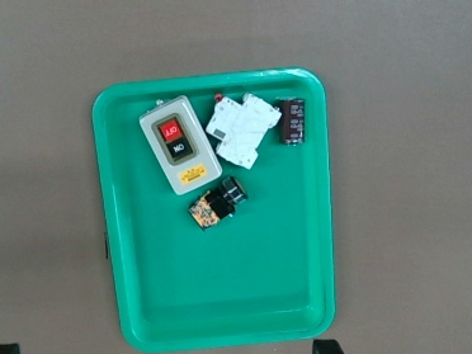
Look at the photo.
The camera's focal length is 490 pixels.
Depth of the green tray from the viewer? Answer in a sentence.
It's 0.620 m away.

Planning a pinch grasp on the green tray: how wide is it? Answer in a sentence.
My estimate is 0.263 m.

